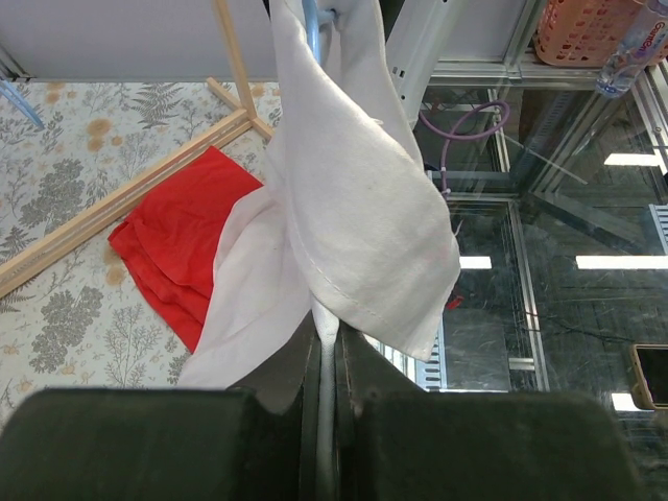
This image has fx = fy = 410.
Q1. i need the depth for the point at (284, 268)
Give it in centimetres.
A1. 52.9 cm.

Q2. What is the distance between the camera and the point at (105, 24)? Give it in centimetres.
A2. Somewhere near 76.3 cm.

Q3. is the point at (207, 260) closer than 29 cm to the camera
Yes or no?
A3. no

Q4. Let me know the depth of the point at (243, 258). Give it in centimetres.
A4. Roughly 55.5 cm from the viewpoint.

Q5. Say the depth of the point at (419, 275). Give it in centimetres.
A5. The camera is 11.9 cm from the point at (419, 275).

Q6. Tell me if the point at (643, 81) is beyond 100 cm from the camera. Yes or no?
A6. no

